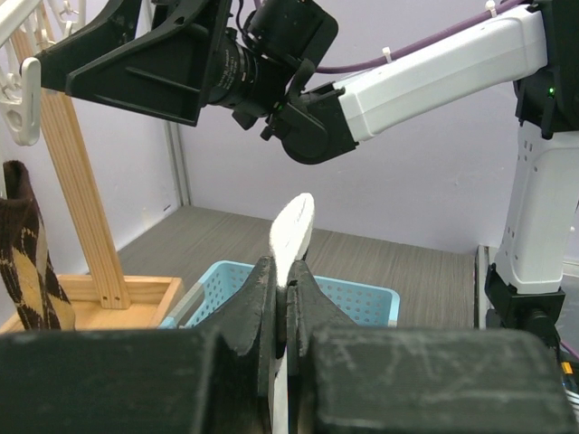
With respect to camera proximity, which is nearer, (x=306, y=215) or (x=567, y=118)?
(x=306, y=215)

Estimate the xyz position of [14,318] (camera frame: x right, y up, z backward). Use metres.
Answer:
(-0.419, -0.155, -0.583)

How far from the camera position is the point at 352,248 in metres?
0.82

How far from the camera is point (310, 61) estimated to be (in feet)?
1.15

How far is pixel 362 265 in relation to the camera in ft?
2.51

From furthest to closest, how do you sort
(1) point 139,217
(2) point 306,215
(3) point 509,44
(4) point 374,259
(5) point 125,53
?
(1) point 139,217 > (4) point 374,259 > (3) point 509,44 > (5) point 125,53 > (2) point 306,215

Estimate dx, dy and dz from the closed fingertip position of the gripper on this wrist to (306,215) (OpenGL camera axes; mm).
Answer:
(11, 19, -14)

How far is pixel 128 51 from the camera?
0.23 meters

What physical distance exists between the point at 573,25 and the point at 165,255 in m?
0.74

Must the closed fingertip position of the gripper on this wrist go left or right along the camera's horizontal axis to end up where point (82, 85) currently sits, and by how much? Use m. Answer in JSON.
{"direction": "left", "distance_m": 0.116}

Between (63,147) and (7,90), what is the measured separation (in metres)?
0.33

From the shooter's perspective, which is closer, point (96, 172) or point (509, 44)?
point (509, 44)

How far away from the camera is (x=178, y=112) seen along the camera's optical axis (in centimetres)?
27.0

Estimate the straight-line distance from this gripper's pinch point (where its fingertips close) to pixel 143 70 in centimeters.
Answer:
17.0

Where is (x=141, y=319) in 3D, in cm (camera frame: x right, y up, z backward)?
(-24.4, -17.0, -64.0)

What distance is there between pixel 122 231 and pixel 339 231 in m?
0.49

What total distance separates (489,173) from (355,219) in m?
0.29

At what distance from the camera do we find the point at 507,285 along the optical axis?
18.33 inches

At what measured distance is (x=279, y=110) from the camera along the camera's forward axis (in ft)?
1.16

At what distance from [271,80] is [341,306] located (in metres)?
0.37

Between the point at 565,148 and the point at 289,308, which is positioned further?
the point at 565,148

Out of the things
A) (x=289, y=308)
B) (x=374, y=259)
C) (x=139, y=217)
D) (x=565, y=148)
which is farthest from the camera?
(x=139, y=217)

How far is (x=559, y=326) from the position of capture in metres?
0.60

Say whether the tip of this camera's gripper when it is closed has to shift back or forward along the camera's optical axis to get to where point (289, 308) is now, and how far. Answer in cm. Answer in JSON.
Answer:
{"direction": "back", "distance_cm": 5.6}

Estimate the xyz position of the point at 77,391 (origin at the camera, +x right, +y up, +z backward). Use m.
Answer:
(-0.017, -0.014, -0.031)

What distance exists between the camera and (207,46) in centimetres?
26.0

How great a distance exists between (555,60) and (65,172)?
0.58 m
